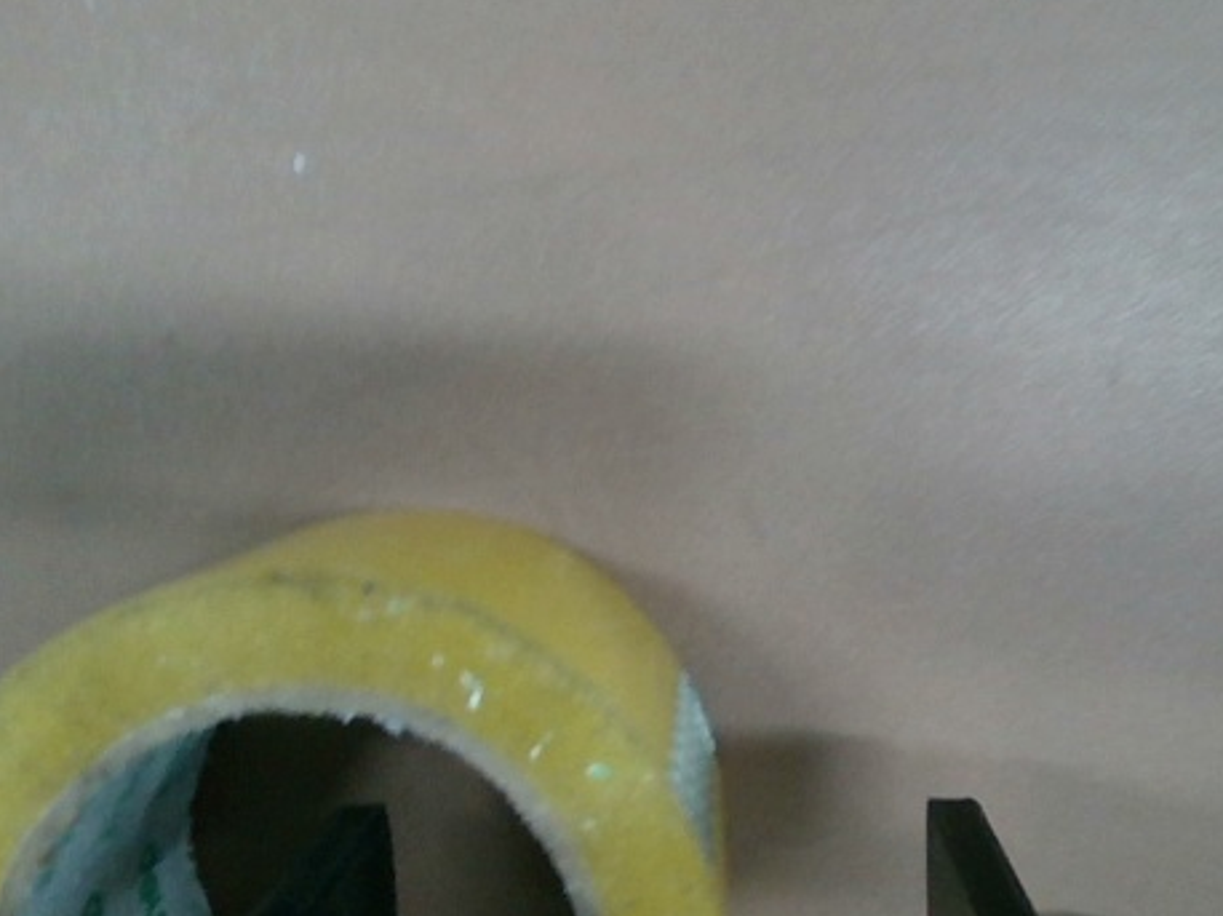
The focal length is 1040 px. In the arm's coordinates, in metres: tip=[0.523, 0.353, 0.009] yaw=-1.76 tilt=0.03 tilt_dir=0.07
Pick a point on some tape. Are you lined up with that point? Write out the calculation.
Tape: pixel (36, 863)
Where the gripper would land: (659, 831)
Offset right in the picture: about -0.072 m
Offset up in the picture: about 0.016 m (as if seen from straight overhead; perspective puts the point's pixel below the landing spot)
Picture right, in the arm's axes = (cos(yaw), sin(yaw)) = (cos(-1.76), sin(-1.76)) = (-0.188, -0.982)
Picture up, in the arm's axes = (-sin(yaw), cos(yaw)) = (0.982, -0.188)
Move = offset right * picture right + offset up * picture up = -0.072 * (-0.188, -0.982) + 0.016 * (0.982, -0.188) = (0.029, 0.068) m
Target = tip + move = (0.523, 0.353) + (0.029, 0.068) = (0.552, 0.421) m
Distance to move = sqrt(0.029^2 + 0.068^2) = 0.074 m
Lined up (within 0.02 m)? 0.074 >= 0.02, so no
